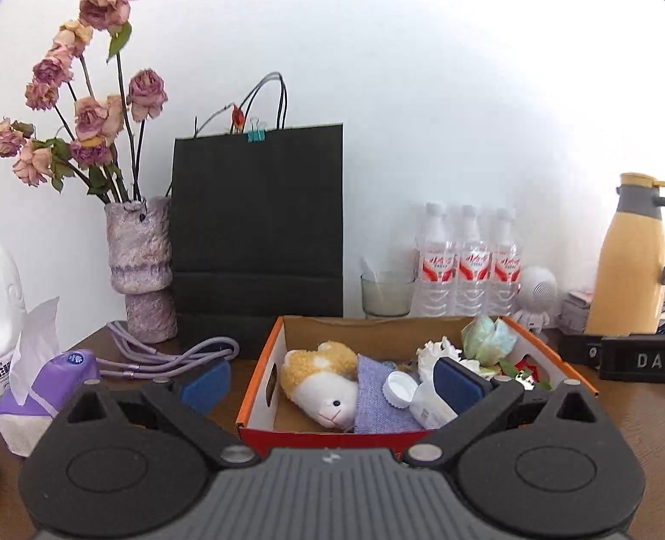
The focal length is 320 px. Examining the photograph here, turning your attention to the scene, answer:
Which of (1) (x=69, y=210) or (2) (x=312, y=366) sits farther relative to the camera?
(1) (x=69, y=210)

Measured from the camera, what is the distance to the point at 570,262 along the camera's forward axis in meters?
0.51

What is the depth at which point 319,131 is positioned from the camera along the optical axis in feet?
1.26

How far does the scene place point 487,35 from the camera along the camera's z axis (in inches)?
16.77

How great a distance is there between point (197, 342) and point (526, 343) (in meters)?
0.47

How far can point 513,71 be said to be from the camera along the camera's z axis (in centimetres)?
44.0

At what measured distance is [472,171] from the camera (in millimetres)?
489

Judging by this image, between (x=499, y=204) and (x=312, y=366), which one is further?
(x=499, y=204)

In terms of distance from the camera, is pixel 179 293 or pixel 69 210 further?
pixel 69 210

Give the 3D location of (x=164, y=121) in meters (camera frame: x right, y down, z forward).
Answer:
(-0.306, -0.274, 0.484)

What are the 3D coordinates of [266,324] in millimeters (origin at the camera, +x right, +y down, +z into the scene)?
(-93, 76, 442)

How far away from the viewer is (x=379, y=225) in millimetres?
518

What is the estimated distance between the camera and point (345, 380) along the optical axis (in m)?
0.31

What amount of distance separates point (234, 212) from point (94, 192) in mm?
249

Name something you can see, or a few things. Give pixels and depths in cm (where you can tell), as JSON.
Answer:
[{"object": "purple cable", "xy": [162, 358]}, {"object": "orange-edged cardboard box", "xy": [261, 371], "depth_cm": 28.8}]

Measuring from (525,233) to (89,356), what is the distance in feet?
2.27

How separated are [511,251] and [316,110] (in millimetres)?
390

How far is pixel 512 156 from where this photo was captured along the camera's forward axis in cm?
47.8
